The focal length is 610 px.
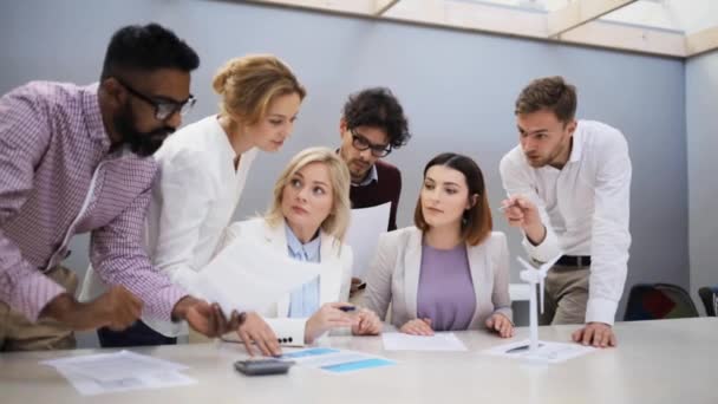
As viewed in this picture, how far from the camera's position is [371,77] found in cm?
380

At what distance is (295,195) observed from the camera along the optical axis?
2279mm

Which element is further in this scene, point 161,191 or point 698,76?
point 698,76

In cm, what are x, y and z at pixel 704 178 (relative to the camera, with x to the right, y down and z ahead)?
(252, -17, 448)

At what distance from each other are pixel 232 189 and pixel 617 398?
1.26 metres

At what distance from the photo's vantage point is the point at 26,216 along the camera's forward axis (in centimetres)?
145

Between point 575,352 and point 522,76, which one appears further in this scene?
point 522,76

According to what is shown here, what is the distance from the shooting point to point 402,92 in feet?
12.7

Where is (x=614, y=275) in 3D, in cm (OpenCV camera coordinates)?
(91, 26, 218)

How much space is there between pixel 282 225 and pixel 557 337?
104 cm

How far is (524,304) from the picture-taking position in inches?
148

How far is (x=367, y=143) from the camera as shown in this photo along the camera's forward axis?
100 inches

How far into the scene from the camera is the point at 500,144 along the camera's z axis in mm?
4117

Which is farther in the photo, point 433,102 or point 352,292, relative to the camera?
point 433,102

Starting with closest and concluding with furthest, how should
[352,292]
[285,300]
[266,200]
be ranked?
[285,300] → [352,292] → [266,200]

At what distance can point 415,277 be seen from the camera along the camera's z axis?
231 cm

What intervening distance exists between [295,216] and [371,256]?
49cm

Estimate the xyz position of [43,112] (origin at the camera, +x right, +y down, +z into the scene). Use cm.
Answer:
(-71, -20, 138)

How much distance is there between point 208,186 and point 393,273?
0.86 metres

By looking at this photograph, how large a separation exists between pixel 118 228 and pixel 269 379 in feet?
2.01

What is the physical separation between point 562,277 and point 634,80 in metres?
2.51

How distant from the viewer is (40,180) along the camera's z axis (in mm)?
1430

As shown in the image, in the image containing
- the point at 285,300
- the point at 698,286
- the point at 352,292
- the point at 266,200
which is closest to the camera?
the point at 285,300
